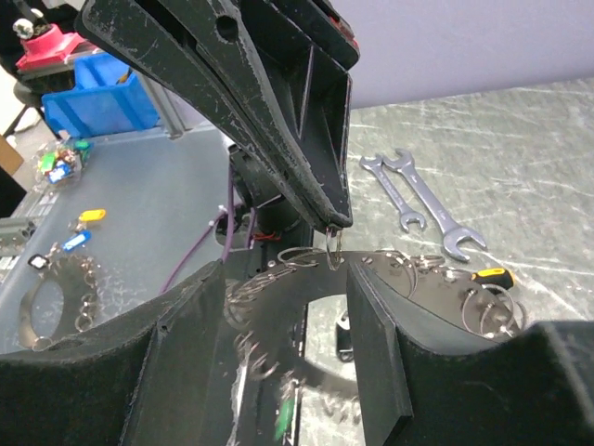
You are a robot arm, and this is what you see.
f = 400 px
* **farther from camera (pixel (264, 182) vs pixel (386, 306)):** Pixel (264, 182)
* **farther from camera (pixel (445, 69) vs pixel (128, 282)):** Pixel (445, 69)
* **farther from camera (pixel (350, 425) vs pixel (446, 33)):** Pixel (446, 33)
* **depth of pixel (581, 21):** 616 mm
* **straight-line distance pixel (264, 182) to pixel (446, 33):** 417 mm
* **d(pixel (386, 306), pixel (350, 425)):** 352 mm
